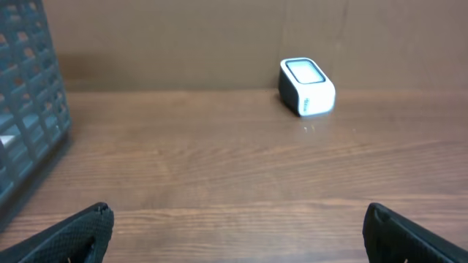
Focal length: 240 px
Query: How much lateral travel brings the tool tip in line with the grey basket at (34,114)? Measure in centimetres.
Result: 25.5 left
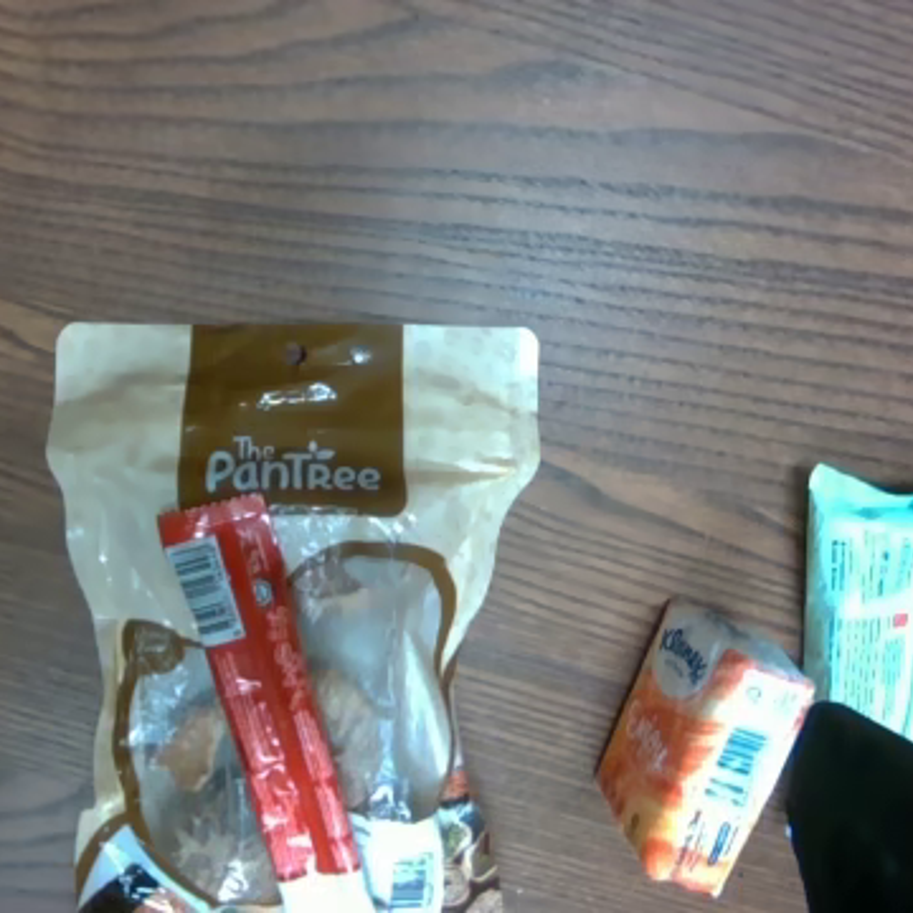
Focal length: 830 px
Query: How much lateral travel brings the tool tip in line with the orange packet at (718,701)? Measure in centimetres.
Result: 11.2 right
